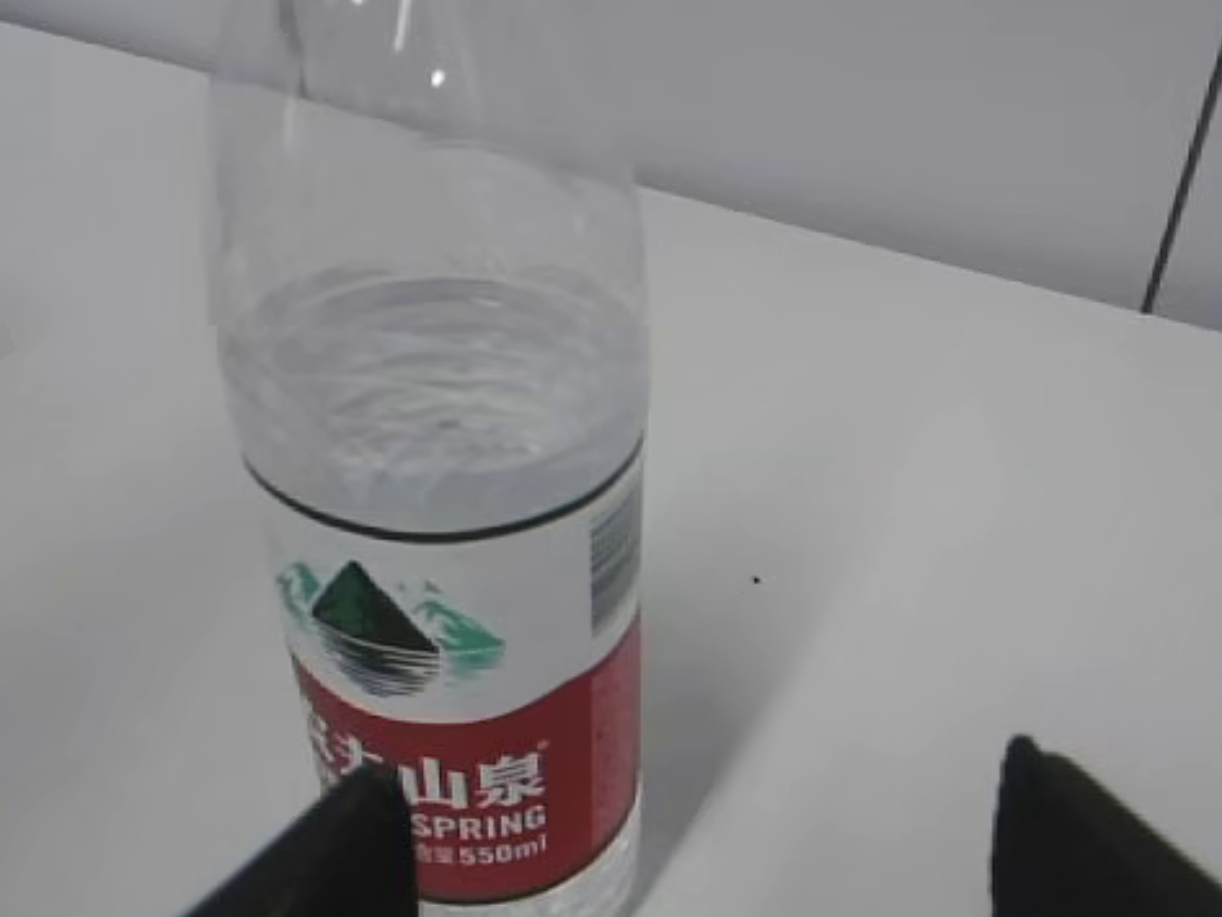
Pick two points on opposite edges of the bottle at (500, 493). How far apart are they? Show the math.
Physical size ≈ 5.5 cm
Edge pixels: (264, 493), (642, 493)
Apparent size = 642 - 264 = 378 px
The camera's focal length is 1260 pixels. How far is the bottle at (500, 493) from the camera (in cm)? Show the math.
Depth = focal length * physical size / apparent size = 1260 * 5.5 / 378 = 18.3 cm
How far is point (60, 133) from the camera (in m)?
0.570
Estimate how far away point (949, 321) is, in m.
0.479
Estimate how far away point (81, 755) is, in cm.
30.4
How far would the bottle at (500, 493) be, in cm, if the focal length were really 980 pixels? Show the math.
Depth = focal length * physical size / apparent size = 980 * 5.5 / 378 = 14.3 cm
